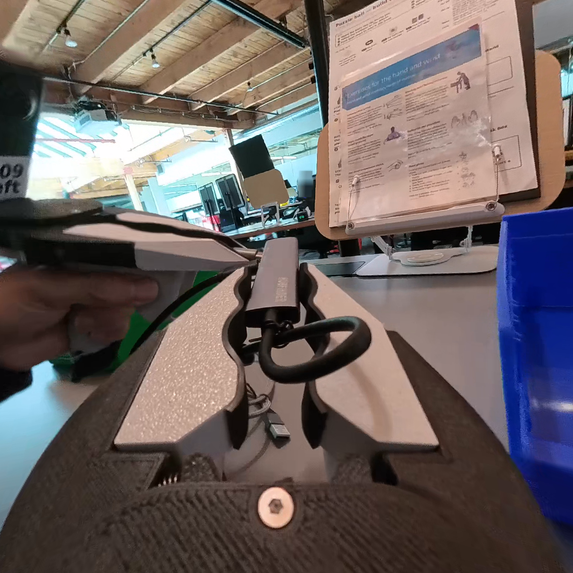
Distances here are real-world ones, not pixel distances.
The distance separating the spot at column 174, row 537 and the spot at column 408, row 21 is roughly 74 cm.
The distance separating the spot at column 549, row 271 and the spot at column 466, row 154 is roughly 21 cm.
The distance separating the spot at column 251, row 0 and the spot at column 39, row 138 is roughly 383 cm.
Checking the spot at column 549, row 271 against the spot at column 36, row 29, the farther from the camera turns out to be the spot at column 36, row 29.
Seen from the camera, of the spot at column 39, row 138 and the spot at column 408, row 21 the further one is the spot at column 39, row 138.
